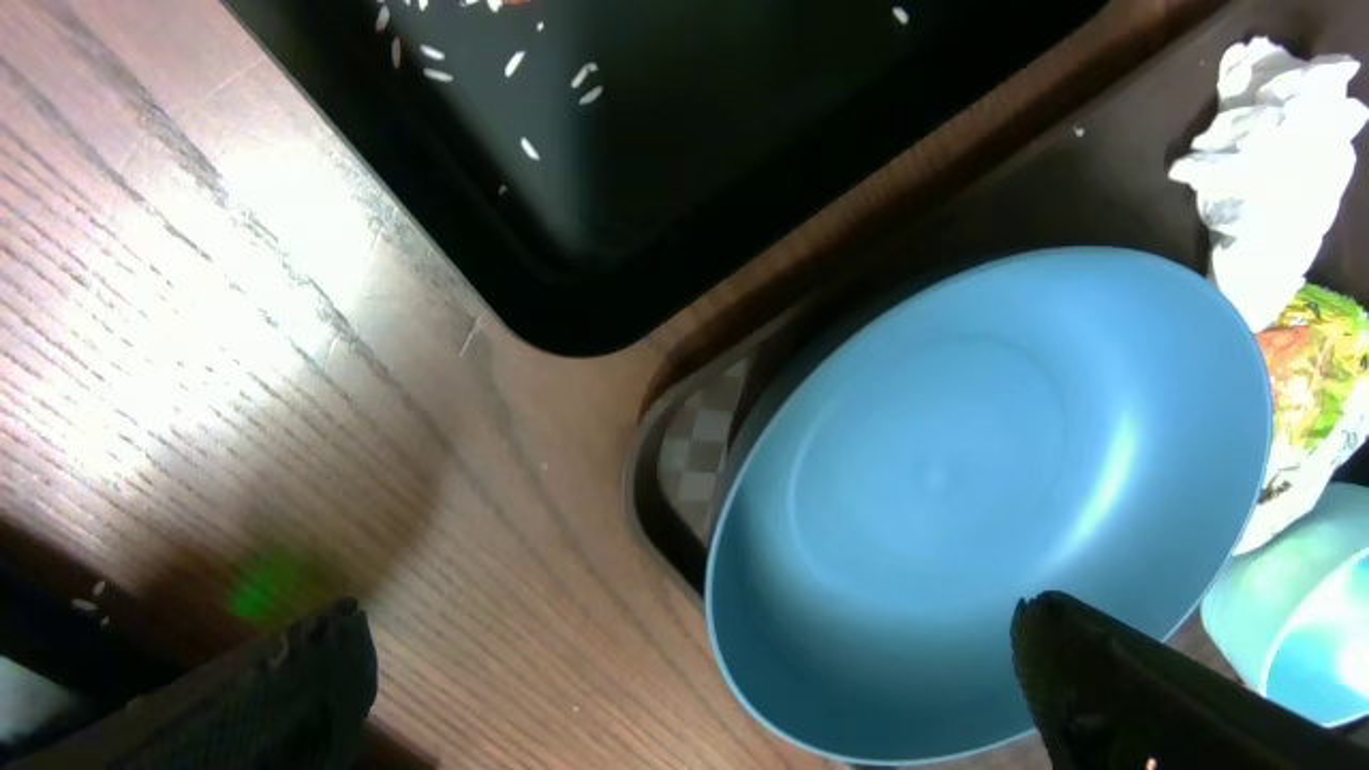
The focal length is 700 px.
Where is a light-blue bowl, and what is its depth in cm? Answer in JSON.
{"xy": [1010, 452], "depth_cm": 27.0}
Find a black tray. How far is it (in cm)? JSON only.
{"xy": [766, 97], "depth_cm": 20.0}
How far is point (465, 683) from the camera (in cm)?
26.9
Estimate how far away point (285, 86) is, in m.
0.18
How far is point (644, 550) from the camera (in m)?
0.25
